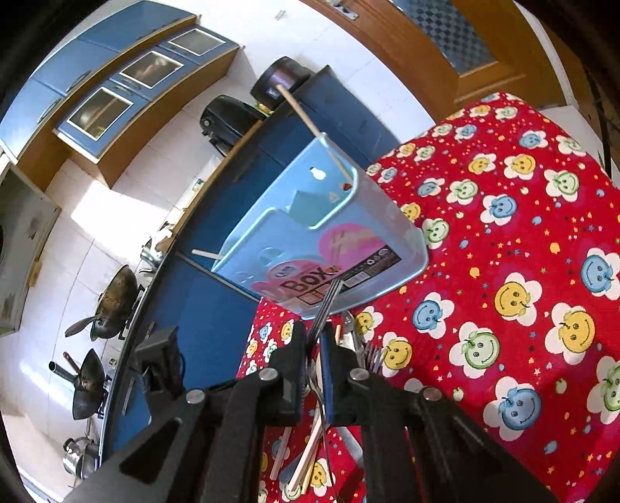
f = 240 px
**Along the viewing direction, how far away is the point at (222, 241)? No need to be exact. Reply in plain English.**
It's roughly 703mm from the lens.

**is the point at (435, 171) nearer to camera compared to the point at (154, 95)
Answer yes or no.**
yes

**Distance of the point at (127, 397) relative to the point at (231, 147)? No need to be exact. Reply in plain English.**
They're about 1122mm apart.

**How far does the camera sit from the point at (231, 147)? No need to be exact. Reply in plain English.**
Roughly 999mm.

